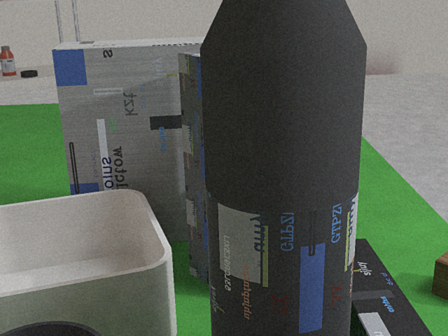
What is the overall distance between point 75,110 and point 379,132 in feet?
9.13

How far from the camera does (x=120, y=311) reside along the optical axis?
1.284 ft

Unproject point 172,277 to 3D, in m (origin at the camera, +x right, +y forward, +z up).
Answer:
(-0.039, 0.415, -0.084)

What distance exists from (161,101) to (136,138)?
4.4cm

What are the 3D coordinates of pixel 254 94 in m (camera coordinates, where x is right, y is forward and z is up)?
(0.014, 0.258, 0.035)

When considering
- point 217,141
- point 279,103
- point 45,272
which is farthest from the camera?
point 45,272

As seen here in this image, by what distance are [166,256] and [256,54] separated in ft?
0.66

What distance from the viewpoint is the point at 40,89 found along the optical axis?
14.905 ft

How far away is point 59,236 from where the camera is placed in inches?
20.74

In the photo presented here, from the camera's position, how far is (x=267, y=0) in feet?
0.83

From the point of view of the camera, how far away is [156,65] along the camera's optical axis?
515 millimetres

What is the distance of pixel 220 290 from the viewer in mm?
313

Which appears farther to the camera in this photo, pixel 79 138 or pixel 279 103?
pixel 79 138

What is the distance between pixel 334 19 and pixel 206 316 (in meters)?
0.28

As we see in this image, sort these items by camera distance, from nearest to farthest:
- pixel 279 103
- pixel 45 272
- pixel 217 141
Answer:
pixel 279 103
pixel 217 141
pixel 45 272

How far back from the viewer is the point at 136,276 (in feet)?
1.27

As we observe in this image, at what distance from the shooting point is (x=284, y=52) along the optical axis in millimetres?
249

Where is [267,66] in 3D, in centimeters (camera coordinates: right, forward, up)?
(2.0, 25.1, 4.7)

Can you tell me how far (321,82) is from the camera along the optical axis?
0.26 metres

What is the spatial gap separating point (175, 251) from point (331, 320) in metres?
0.28

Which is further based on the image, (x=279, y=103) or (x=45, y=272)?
(x=45, y=272)

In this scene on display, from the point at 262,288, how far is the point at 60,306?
160 millimetres

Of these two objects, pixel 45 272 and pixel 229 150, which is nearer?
pixel 229 150
